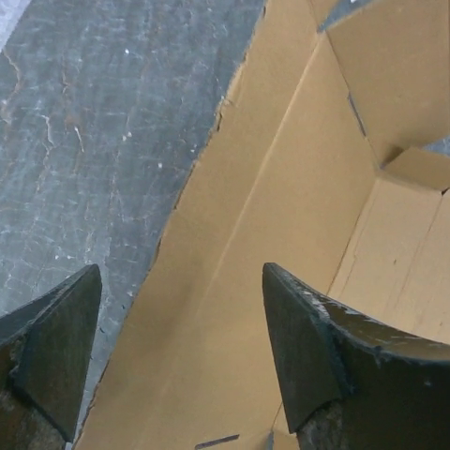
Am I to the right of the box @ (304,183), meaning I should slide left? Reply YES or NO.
NO
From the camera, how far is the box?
Close to 233 mm.
